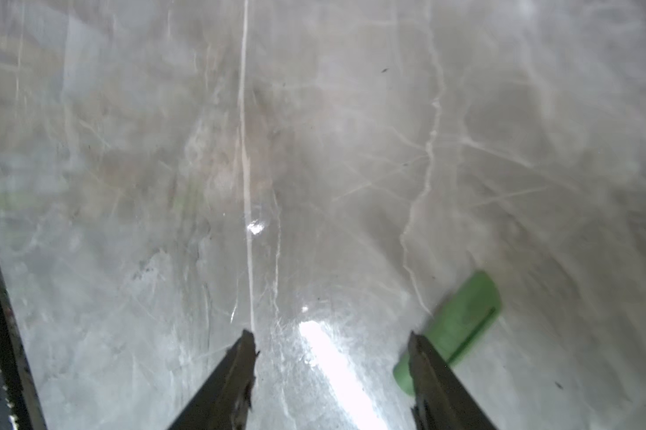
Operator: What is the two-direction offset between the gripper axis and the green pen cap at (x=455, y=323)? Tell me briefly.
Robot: Move 0.056 m right and 0.020 m down.
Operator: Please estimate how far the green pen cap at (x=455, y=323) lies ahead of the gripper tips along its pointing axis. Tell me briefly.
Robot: 0.027 m more.
